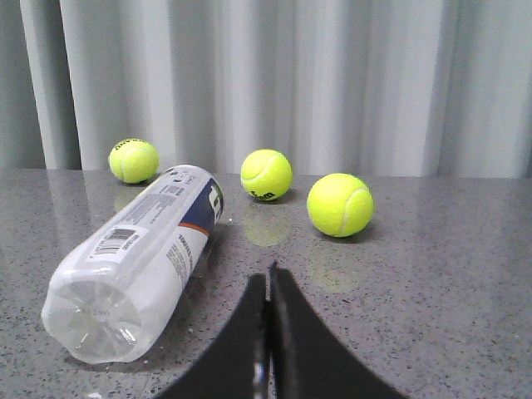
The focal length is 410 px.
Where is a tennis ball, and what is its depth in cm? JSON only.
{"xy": [338, 201], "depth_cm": 39.8}
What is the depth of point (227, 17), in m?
0.61
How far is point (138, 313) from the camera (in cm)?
23.4
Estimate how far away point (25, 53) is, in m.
0.67
